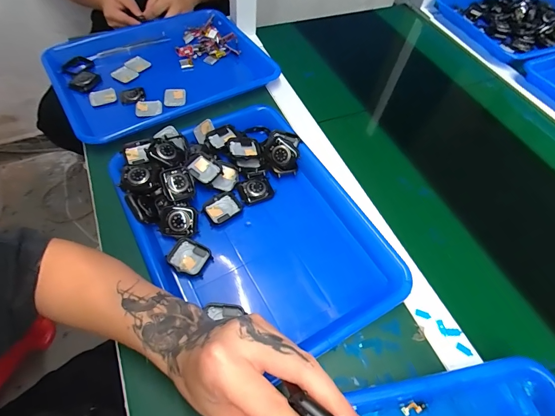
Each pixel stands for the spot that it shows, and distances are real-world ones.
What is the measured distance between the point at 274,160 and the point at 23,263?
0.297 m

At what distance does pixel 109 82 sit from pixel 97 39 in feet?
0.308

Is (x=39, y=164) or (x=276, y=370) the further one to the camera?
(x=39, y=164)

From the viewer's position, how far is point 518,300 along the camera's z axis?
96.5 centimetres

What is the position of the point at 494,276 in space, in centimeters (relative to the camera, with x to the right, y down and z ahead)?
(63.1, 19.9, 99.3)

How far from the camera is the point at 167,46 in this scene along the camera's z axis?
1.914 ft

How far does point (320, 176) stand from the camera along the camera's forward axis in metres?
0.429

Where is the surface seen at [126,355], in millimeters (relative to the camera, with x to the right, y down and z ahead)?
(-143, 139, 309)

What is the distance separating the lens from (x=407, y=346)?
1.160ft

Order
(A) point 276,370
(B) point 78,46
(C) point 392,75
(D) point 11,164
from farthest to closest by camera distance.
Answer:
(D) point 11,164, (C) point 392,75, (B) point 78,46, (A) point 276,370

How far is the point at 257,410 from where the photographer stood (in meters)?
0.186

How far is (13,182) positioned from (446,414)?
143.9cm

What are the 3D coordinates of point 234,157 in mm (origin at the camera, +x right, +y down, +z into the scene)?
(-57, -66, 430)

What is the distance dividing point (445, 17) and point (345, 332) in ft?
2.368

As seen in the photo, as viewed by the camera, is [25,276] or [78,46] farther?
[78,46]

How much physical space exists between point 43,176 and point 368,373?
54.94 inches

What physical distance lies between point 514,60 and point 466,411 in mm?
624

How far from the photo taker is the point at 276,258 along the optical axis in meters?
0.399

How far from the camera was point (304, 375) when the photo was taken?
193 millimetres

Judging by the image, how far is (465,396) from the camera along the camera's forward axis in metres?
0.326

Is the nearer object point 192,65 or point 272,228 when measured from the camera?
point 272,228

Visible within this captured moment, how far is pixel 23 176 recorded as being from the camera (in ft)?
4.041

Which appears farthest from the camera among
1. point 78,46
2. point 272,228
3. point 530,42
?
point 530,42
